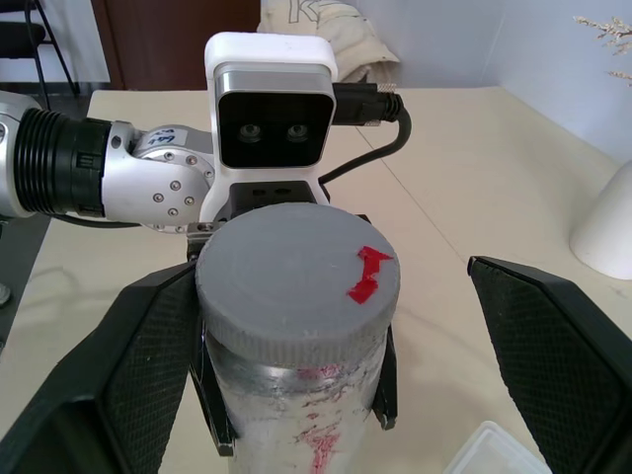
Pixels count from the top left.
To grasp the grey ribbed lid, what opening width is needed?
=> 0.044 m.
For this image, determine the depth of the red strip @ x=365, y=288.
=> 0.083 m.
